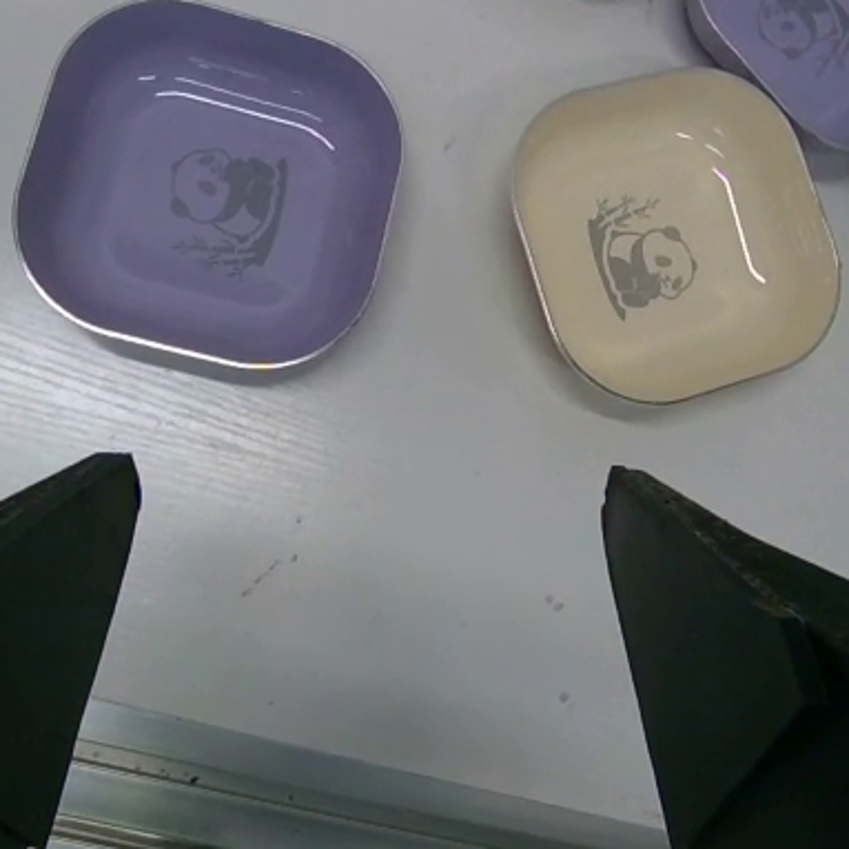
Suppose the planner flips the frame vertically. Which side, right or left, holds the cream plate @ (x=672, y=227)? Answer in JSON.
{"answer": "right"}
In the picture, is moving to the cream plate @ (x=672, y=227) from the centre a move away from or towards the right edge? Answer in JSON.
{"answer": "towards"}
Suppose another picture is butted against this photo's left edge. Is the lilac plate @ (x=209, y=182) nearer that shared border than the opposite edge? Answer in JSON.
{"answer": "yes"}
